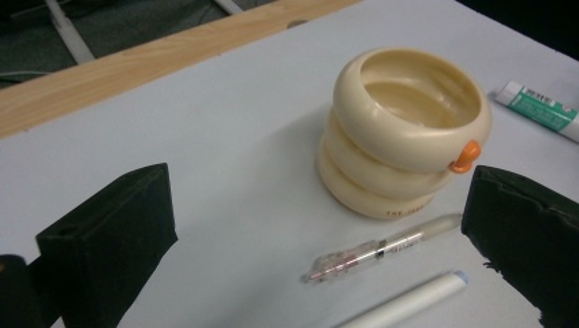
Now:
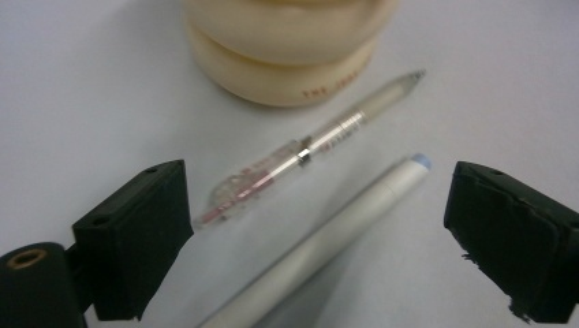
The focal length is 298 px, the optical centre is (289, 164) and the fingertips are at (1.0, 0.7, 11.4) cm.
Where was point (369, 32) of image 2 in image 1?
[435, 188]
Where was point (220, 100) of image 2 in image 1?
[328, 201]
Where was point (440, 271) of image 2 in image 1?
out of view
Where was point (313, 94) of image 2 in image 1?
[392, 214]
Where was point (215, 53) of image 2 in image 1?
[338, 176]
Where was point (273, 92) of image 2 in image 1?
[367, 206]
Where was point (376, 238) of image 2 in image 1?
[422, 322]
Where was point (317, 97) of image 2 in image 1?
[394, 216]
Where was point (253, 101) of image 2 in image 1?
[350, 208]
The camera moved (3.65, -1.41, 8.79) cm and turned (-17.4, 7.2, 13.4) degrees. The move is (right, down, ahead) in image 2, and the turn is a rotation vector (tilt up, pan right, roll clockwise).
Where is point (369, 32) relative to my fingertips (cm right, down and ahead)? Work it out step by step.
In image 1: (435, 188)
Lens distortion: small
With the camera's turn undone = (435, 188) rotated by (17.4, -7.2, -13.4) degrees = (387, 68)
Parallax in y = 68 - 32 = 36 px
Pixels from centre = 68 - 164 = -96 px
Depth = (focal length * move down - pixels from centre * move ahead) / parallax = (298 * (-1.41) - (-96) * 8.79) / 36 = (-420.18 - (-843.84)) / 36 = 423.66 / 36 = 11.8 cm
Right of the camera = (x - centre x) * depth / focal length = (369 - 289) * 11.8 / 298 = 3.2 cm
Down from the camera = (y - centre y) * depth / focal length = (32 - 164) * 11.8 / 298 = -5.2 cm
From the fingertips = (right, down, depth) - fingertips = (3.2, -5.2, 11.8) - (1.0, 0.7, 11.4) = (2.2, -5.9, 0.4) cm
Would closing now pinch that exact spot? no
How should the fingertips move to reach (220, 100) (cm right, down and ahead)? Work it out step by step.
In image 1: (328, 201)
Lens distortion: small
With the camera's turn undone = (328, 201) rotated by (17.4, -7.2, -13.4) degrees = (287, 105)
Parallax in x = 287 - 220 = 67 px
Pixels from centre = 287 - 289 = -2 px
Depth = (focal length * move right - pixels from centre * move ahead) / parallax = (298 * 3.65 - (-2) * 8.79) / 67 = (1087.7 - (-17.58)) / 67 = 1105.28 / 67 = 16.5 cm
Right of the camera = (x - centre x) * depth / focal length = (220 - 289) * 16.5 / 298 = -3.8 cm
Down from the camera = (y - centre y) * depth / focal length = (100 - 164) * 16.5 / 298 = -3.5 cm
From the fingertips = (right, down, depth) - fingertips = (-3.8, -3.5, 16.5) - (1.0, 0.7, 11.4) = (-4.8, -4.2, 5.1) cm
Would closing now pinch that exact spot? no
